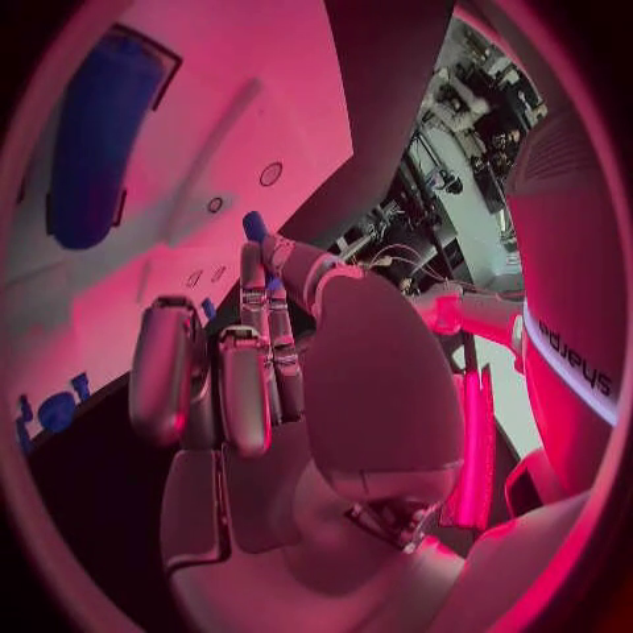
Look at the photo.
Q: The point at 306,180 is how far from the point at 355,190?
(1) 1.8 inches
(2) 7.0 inches
(3) 4.4 inches
(4) 2.8 inches
A: 2
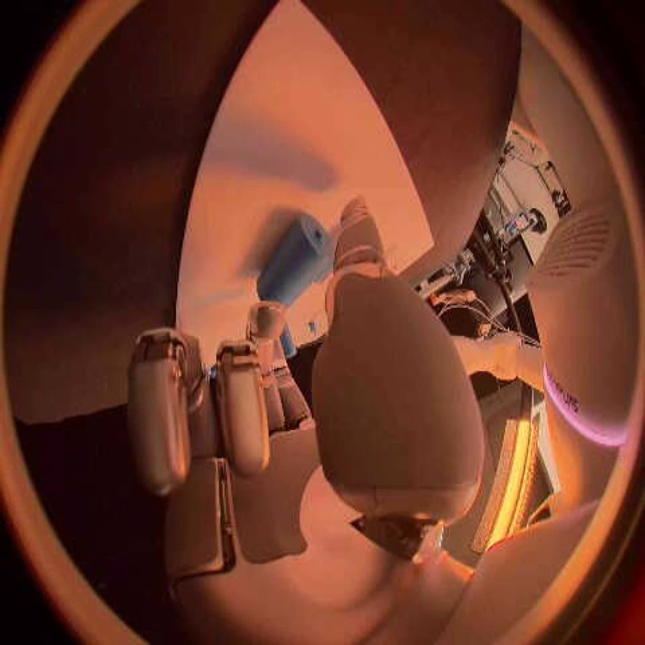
Q: The point at 203,172 is how far from the point at 421,261?
(1) 7.5 inches
(2) 16.5 inches
(3) 3.4 inches
A: 2
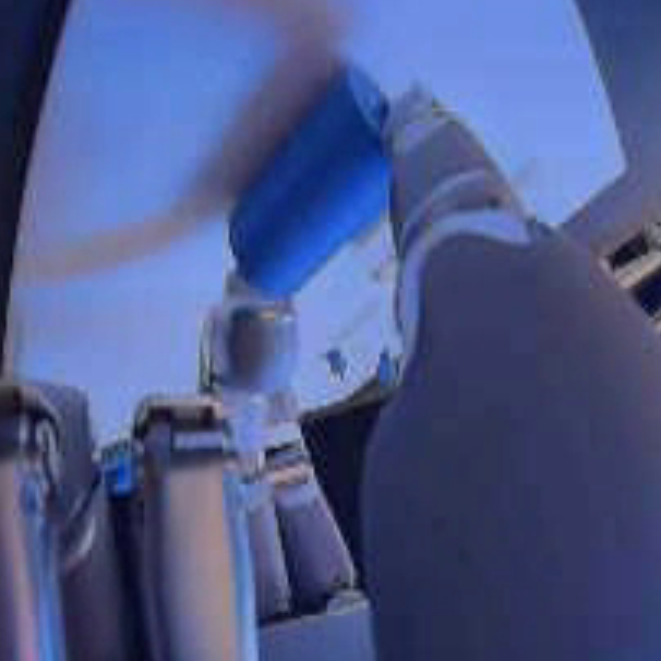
Q: The point at 122,358 is how far from the point at 191,86?
(1) 3.0 inches
(2) 5.0 inches
A: 2
